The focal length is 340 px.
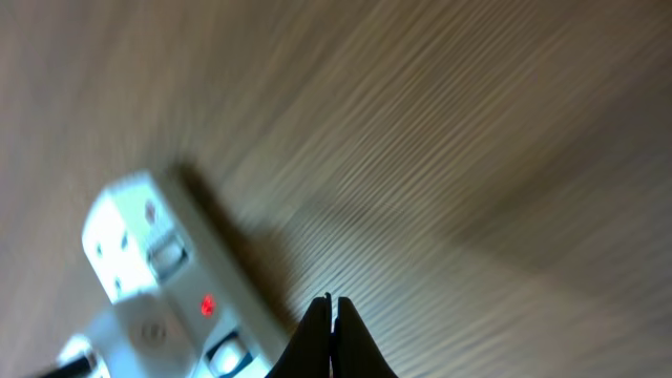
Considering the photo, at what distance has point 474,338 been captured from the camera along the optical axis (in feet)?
0.381

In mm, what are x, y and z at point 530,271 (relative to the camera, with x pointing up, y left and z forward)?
(-26, -62, 106)

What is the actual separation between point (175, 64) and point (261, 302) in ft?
0.420

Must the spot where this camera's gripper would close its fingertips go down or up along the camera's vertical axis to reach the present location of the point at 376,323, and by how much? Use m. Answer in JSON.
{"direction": "down", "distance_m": 0.019}

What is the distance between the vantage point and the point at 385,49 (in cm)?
12.2

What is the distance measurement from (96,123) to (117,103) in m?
0.027

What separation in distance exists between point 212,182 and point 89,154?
113mm

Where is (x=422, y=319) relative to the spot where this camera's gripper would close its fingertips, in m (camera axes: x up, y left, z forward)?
(-0.013, -0.033, 0.029)

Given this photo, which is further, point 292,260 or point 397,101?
point 292,260

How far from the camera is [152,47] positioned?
18.2 cm

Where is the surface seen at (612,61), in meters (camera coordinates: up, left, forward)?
(0.035, -0.076, 0.092)

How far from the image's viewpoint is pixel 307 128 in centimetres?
14.1

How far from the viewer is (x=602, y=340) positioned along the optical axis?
3.89 inches

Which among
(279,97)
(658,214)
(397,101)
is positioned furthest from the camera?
(279,97)

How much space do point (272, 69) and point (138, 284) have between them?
12.1cm

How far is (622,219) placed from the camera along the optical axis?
0.309 ft

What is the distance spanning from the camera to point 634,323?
0.312ft

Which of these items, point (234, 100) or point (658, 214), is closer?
point (658, 214)

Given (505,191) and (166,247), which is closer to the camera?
(505,191)

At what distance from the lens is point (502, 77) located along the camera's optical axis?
0.346 ft

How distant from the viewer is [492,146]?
109 mm

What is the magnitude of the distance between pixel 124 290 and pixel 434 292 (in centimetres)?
15.1

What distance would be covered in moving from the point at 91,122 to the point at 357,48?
0.187 metres

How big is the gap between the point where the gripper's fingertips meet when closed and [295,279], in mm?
59

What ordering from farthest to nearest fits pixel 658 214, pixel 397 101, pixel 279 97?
pixel 279 97 > pixel 397 101 > pixel 658 214

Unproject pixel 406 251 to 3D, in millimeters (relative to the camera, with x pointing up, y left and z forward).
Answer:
(-23, -27, 125)

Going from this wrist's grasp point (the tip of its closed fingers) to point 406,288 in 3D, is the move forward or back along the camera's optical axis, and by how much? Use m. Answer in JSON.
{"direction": "forward", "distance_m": 0.031}
